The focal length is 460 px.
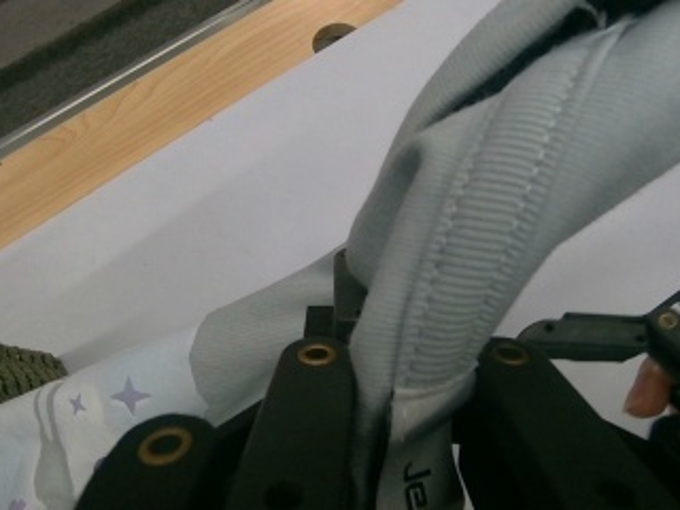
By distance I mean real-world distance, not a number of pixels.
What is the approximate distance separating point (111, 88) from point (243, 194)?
100.1cm

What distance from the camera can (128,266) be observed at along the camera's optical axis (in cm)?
35.4

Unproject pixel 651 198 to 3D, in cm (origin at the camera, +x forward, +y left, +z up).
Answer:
(35.5, -24.0, 4.3)

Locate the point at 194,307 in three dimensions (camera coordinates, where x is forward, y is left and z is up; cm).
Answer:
(34.2, 10.8, -3.9)

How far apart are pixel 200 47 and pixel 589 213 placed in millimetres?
461

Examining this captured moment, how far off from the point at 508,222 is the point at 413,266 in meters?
0.015

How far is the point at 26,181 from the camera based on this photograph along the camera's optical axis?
40.4 cm

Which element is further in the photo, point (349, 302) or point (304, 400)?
point (349, 302)

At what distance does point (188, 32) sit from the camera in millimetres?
1205

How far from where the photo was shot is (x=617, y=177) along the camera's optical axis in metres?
0.063

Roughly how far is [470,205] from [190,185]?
1.130ft

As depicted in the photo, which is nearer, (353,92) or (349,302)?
(349,302)

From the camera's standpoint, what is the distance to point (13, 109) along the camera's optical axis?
3.751ft

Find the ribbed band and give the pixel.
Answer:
(479,245)

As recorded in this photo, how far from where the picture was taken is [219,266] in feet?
1.153

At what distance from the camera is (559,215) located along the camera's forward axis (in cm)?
6.4

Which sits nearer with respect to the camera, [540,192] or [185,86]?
[540,192]

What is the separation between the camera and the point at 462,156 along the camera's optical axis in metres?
0.065
